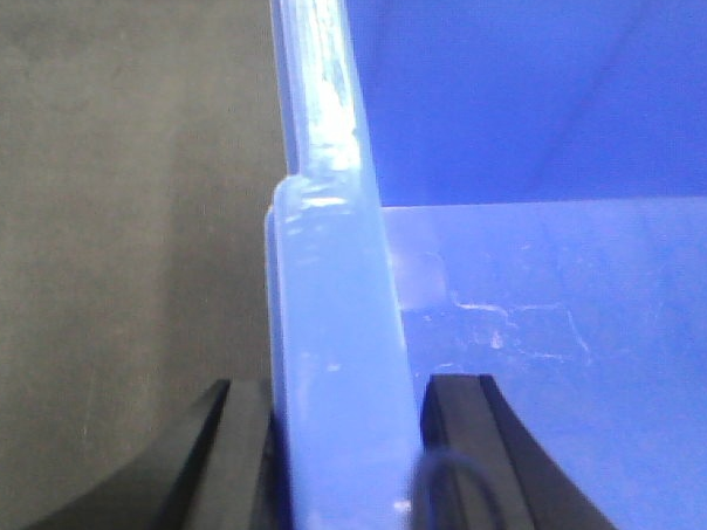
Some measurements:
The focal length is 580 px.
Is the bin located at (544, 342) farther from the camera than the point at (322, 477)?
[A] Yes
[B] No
A
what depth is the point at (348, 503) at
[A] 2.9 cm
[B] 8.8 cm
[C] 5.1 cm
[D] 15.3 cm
B
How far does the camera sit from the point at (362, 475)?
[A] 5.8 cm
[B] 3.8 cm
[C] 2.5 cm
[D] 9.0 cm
D
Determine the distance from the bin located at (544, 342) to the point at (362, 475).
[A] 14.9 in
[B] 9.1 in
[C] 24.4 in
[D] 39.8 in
B
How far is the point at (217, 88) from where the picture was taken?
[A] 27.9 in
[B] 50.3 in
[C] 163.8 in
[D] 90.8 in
A
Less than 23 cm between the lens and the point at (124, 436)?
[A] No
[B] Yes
A
